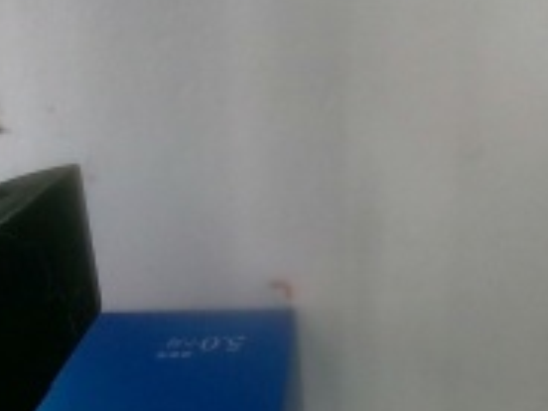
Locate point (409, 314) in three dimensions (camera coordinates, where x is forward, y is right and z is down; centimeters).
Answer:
(29.0, 6.1, 4.9)

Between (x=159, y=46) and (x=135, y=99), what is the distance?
2.4 centimetres

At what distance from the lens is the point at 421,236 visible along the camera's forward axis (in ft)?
0.908

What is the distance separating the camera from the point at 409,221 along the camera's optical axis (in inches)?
10.81

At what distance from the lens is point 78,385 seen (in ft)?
0.833

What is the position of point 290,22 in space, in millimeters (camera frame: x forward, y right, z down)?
(250, 7, -72)

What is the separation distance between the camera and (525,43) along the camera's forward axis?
24.4 centimetres

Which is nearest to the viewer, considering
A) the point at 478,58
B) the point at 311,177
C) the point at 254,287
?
the point at 478,58

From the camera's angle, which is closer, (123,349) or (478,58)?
(478,58)

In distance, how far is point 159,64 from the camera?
10.26 inches

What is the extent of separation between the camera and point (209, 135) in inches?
10.59

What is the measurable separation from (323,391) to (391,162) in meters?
0.116

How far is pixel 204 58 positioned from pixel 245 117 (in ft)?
0.094

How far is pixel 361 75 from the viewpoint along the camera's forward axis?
255 millimetres

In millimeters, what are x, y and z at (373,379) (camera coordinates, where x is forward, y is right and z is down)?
(304, 47, 81)

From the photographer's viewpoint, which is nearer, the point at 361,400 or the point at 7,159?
the point at 7,159

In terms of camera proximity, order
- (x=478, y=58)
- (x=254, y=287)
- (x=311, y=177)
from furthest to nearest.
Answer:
(x=254, y=287) → (x=311, y=177) → (x=478, y=58)

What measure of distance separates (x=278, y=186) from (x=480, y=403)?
0.144m

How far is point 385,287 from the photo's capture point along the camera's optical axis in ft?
0.941

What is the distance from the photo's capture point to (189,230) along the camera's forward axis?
285 millimetres

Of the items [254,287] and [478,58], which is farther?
[254,287]

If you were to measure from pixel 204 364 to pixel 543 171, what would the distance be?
0.520 ft

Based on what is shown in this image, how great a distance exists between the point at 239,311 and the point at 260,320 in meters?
0.012
